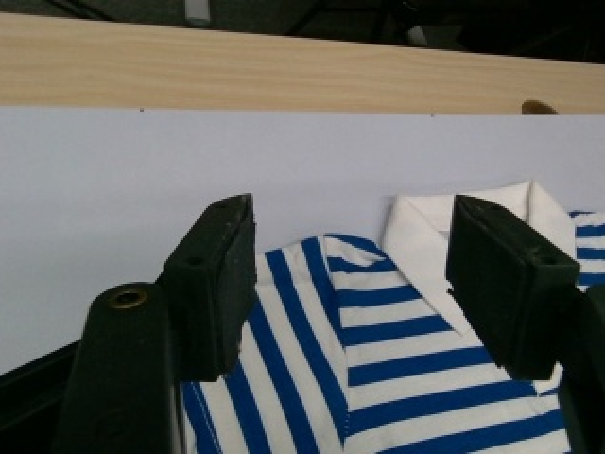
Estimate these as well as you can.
depth from camera for the spot at pixel (553,135)
Report lengths in centimeters. Roughly is fine. Just the number.
32

Find the depth of the spot at pixel (301,89). Report lengths in centimeters. Roughly is fine. Just the number.
31

Which one's further back, the spot at pixel (469,76) or the spot at pixel (265,246)?
spot at pixel (469,76)

Quick one: depth of the spot at pixel (17,222) in centimeters? Roughly is fine. Just the number.
19

Calculate the distance from the spot at pixel (553,135) to the spot at pixel (17,222). Report lengths in centimeters. Roughly is fine. Just the number.
37

